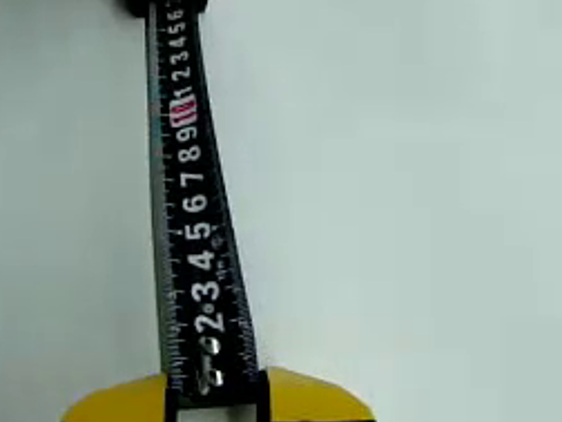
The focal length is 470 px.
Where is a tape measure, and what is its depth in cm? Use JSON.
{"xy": [208, 338], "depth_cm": 12.2}
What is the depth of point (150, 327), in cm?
13.7
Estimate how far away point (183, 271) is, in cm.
13.5
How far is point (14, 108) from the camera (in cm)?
19.1
